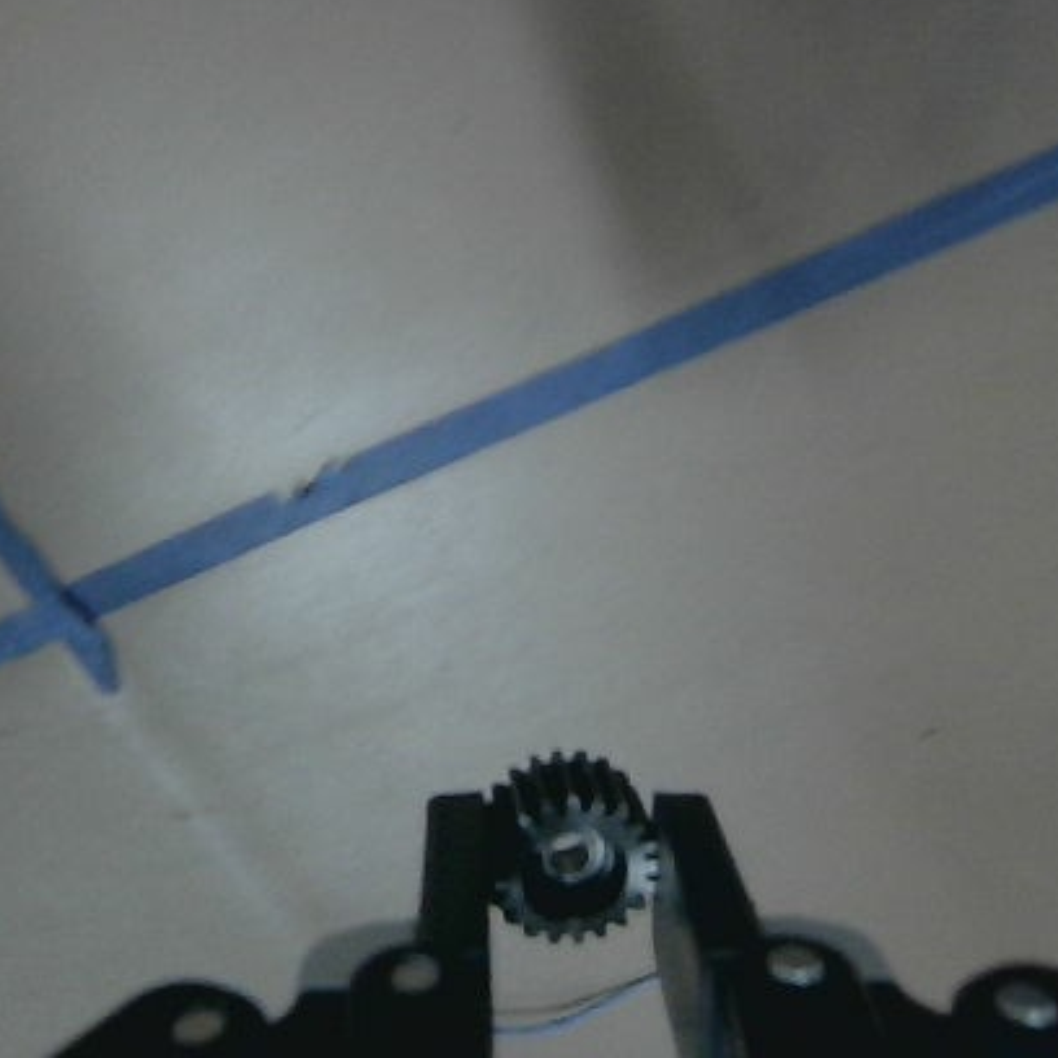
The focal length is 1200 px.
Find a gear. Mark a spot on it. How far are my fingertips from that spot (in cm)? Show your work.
Where the fingertips would meet: at (571, 878), depth ≈ 16.0 cm
Gear: at (582, 844), depth ≈ 14.6 cm
Ahead = object depth - fingertip depth = 14.6 - 16.0 = -1.4 cm
Right of the fingertips ≈ 0.0 cm
Down from the fingertips ≈ -0.9 cm
Total distance = √(ahead² + right² + down²) = √((-1.4)² + 0.0² + (-0.9)²) = 1.7 cm
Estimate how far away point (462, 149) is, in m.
0.198
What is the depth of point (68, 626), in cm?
24.1
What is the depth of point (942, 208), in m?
0.202
